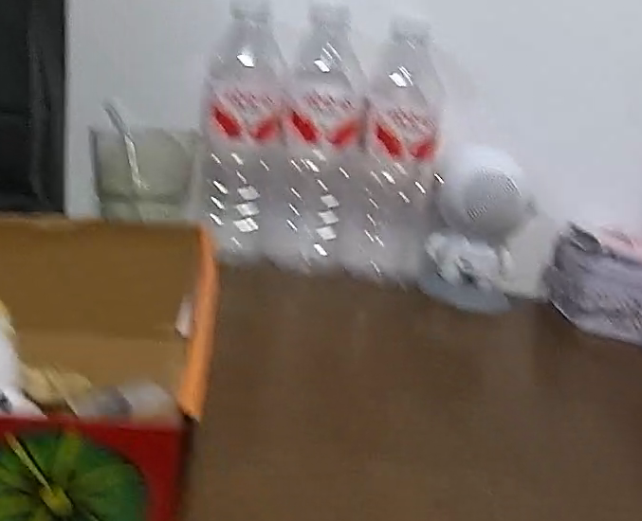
Query: Depth reading at the point at (25, 26)? Use centimetres. Leave out the unit.
Result: 45.6
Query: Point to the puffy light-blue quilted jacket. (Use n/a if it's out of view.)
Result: n/a
Query: At which pixel can you see a white figurine, and how far away, in centimetres? (Use n/a if it's out of view.)
Result: (476, 224), 58.7 cm
Query: distance between the point at (596, 156) and the point at (139, 130)? Use centimetres. Leave out the unit.
Result: 42.0
